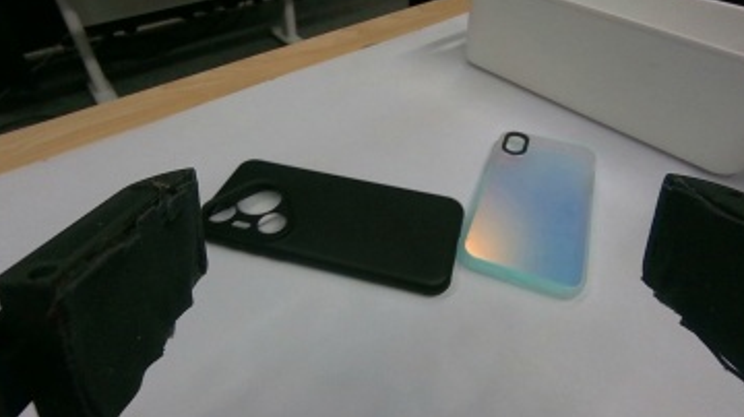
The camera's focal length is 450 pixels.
gripper aperture needed for the iridescent phone case at <523, 244>, in metres?
It measures about 0.077 m.
Measure the straight-line distance from the long white bin at <683, 67> to the iridescent phone case at <523, 244>. Use metres.
About 0.177 m apart.
I'm curious how long the black phone case at <368, 230> is. Use metres.
About 0.162 m.
